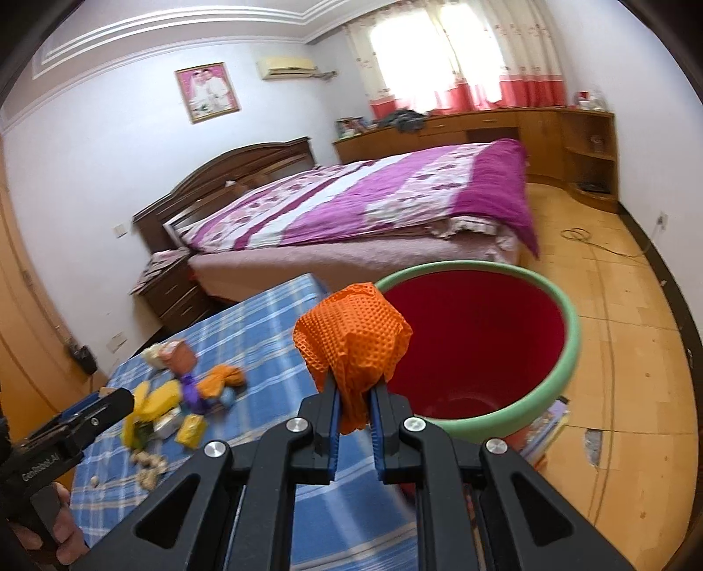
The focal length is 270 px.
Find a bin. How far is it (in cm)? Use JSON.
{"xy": [567, 347], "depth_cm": 16.6}
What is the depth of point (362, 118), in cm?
301.4
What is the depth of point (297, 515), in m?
0.167
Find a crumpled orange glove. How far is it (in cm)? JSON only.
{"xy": [351, 338], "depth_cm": 10.6}
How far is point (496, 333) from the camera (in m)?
0.346
